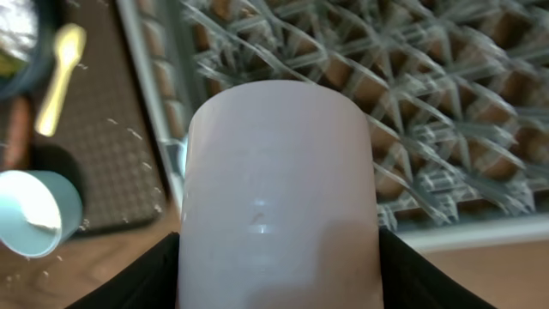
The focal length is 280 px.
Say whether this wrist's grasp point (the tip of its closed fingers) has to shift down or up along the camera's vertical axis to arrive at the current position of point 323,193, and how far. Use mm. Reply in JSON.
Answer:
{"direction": "up", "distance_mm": 23}

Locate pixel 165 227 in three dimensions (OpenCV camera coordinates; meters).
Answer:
(-0.146, 0.103, 0.381)

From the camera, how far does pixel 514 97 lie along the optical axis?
0.26m

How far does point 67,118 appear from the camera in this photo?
1.267ft

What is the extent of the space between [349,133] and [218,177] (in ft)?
0.16

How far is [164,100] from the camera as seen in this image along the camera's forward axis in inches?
10.03

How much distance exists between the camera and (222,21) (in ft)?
1.02

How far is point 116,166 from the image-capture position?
382mm

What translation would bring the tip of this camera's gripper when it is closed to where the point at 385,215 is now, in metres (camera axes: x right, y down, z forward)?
(0.125, 0.034, 0.210)

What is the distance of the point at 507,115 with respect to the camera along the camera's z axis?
0.26m

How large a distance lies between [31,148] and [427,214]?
21.08 inches

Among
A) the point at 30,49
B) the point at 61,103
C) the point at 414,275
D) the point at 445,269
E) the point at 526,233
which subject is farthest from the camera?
the point at 61,103

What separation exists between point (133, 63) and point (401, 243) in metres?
0.37

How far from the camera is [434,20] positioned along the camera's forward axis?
0.861 ft

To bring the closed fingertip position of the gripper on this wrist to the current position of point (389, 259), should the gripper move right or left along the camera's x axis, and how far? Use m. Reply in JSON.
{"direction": "right", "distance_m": 0.036}

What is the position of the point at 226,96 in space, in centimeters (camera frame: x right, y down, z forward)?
(-1.6, -2.0, 9.6)

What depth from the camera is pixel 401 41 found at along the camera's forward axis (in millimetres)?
274

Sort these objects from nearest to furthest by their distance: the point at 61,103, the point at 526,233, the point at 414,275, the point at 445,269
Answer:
1. the point at 414,275
2. the point at 526,233
3. the point at 445,269
4. the point at 61,103

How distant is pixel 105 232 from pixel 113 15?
0.30 metres

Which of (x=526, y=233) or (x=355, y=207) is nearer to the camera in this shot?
(x=355, y=207)

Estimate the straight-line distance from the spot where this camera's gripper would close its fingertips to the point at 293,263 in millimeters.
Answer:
22

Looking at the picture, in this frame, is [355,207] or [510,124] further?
[510,124]

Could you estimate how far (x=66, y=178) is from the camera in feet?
1.30

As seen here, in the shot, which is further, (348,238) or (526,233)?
(526,233)

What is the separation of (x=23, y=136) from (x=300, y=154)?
1.537 ft

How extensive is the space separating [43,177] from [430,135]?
477 mm

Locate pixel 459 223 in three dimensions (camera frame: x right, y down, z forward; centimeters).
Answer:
(19.2, 7.2, 28.3)
